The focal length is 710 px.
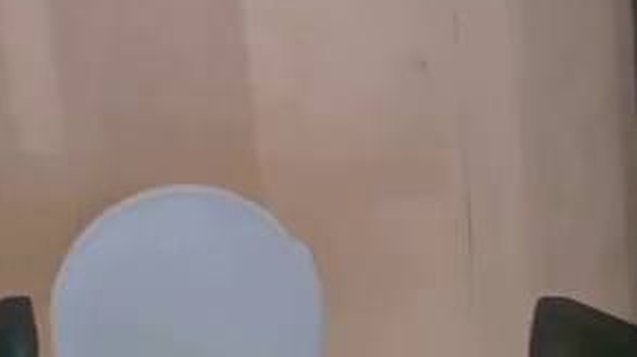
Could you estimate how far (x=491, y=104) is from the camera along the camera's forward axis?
0.182m

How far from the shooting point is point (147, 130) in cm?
16.6

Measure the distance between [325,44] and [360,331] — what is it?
0.230ft

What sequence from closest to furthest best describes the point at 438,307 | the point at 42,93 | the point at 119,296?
1. the point at 119,296
2. the point at 42,93
3. the point at 438,307

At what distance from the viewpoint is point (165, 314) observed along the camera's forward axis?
10.3cm

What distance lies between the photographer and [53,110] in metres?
0.161

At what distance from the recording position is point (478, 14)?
0.593 ft

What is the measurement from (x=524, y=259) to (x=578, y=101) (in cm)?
4.1

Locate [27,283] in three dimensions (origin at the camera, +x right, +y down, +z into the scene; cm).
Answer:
(-7.0, 2.5, 16.1)

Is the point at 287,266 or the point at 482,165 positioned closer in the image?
the point at 287,266

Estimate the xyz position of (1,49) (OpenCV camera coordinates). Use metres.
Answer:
(-0.074, -0.030, 0.159)

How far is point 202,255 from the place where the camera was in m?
0.105

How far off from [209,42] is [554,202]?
3.68 inches

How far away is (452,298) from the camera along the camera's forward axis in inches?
7.15

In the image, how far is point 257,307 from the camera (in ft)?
0.351

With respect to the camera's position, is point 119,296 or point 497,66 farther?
point 497,66

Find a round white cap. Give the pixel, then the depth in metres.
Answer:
(189, 316), 0.104 metres

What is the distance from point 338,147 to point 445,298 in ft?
0.151
